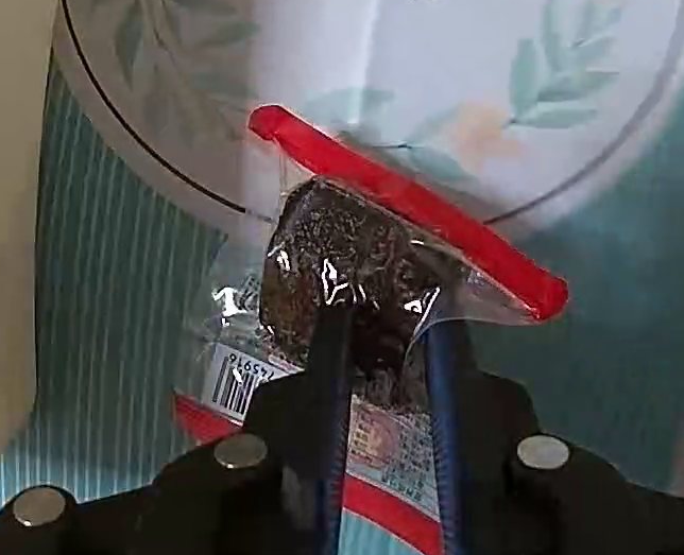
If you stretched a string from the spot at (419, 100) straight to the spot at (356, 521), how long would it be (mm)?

120 millimeters

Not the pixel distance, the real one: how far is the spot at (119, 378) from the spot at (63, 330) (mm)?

21 millimeters

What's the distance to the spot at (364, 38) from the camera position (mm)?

165 millimeters

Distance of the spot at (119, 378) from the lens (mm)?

176 millimeters

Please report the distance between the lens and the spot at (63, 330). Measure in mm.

174 millimeters

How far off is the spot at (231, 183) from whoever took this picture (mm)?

170 millimeters

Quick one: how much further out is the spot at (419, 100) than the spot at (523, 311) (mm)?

39 millimeters

